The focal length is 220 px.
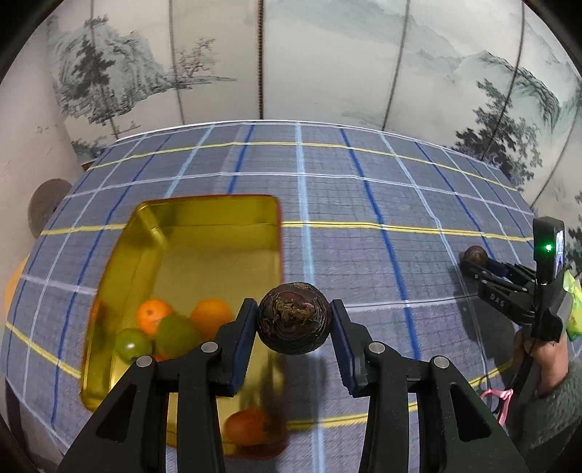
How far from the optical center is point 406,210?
30.2 centimetres

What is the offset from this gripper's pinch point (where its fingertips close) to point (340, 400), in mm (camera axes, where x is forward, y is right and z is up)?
(24, 42, -97)

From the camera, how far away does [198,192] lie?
30.6 cm

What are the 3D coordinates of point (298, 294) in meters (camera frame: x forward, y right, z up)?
(0.109, 0.004, -0.024)

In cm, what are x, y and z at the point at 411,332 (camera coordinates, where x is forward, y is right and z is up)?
(19.2, 12.3, -8.7)

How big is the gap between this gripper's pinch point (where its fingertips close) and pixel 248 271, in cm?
10.9

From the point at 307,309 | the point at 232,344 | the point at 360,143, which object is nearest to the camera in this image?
the point at 232,344

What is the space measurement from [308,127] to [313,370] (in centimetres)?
47.9

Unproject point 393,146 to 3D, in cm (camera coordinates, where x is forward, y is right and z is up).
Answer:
(44.2, 23.8, 23.2)

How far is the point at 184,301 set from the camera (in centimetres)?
20.3

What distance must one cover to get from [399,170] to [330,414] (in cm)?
40.2

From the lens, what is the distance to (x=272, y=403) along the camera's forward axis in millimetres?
152

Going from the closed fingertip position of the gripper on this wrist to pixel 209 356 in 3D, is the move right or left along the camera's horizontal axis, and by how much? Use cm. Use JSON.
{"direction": "left", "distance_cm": 2.9}

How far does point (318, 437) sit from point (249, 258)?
0.192 metres

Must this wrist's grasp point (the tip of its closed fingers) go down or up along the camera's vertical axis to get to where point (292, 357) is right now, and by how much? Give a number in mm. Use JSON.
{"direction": "down", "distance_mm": 63}

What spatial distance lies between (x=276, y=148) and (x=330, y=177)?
0.416 feet

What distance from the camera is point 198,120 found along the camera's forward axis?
34.78 inches

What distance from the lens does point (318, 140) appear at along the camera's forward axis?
42.2 centimetres

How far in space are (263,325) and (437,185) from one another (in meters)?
0.422

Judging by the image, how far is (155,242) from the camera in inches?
9.59

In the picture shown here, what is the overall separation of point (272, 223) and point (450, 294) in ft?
0.776

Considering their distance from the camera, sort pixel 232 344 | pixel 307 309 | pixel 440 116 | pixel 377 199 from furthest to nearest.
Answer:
pixel 440 116, pixel 377 199, pixel 307 309, pixel 232 344

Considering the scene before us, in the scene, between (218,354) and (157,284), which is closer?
(218,354)

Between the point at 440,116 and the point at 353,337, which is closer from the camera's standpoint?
the point at 353,337

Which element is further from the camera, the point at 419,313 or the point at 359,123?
the point at 359,123

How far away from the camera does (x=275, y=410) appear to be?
148 mm

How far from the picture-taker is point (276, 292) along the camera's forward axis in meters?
0.111
